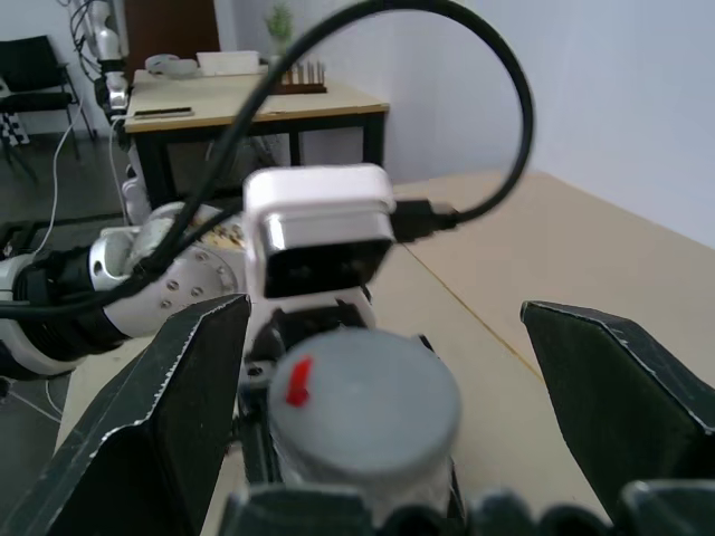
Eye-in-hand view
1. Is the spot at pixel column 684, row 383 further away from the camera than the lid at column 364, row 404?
no
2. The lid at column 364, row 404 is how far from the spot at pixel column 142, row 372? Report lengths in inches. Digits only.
2.4
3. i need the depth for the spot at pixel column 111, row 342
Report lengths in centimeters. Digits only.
25.4
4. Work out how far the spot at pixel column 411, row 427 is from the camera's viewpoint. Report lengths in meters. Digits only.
0.106
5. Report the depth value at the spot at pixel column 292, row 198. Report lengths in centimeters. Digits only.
13.6
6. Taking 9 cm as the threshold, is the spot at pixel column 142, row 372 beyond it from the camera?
no
